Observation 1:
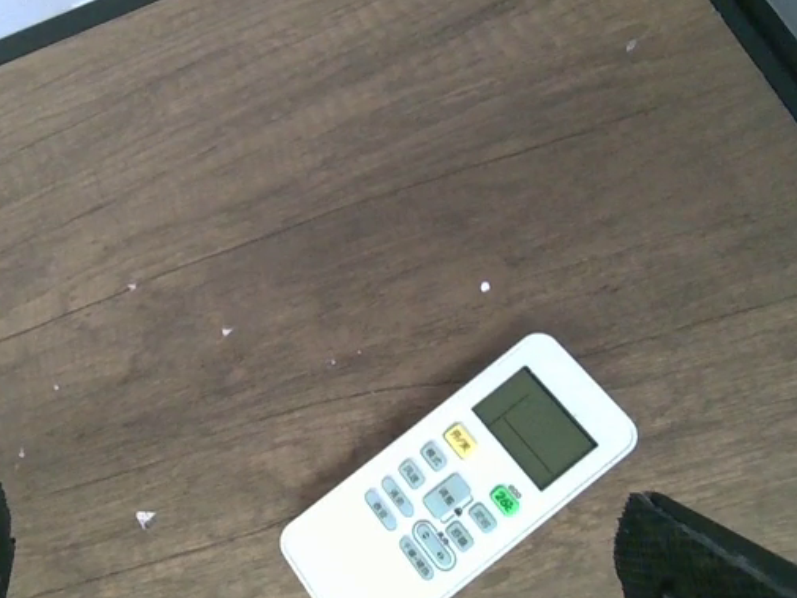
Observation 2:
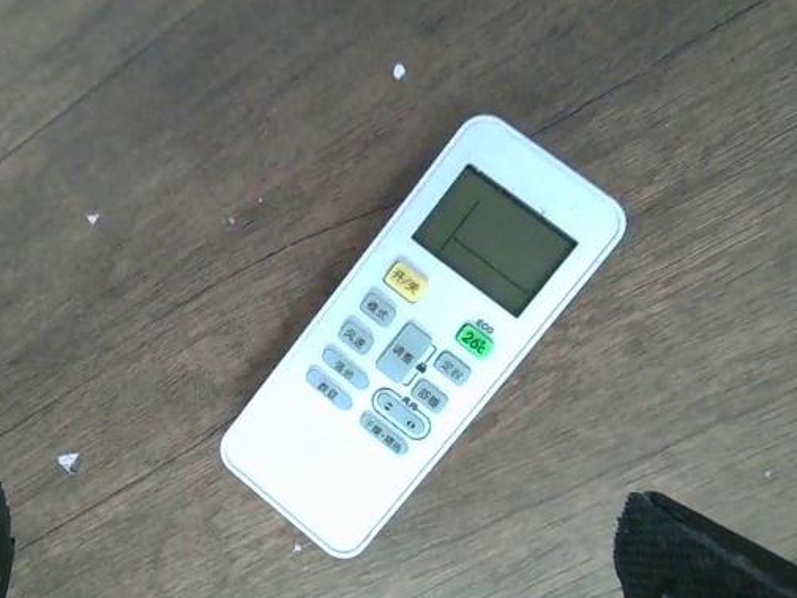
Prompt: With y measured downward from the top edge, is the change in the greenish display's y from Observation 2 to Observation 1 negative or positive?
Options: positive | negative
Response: positive

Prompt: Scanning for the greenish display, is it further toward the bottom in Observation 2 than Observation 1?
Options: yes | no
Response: no

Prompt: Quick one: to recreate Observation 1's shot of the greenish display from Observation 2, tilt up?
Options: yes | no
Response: yes

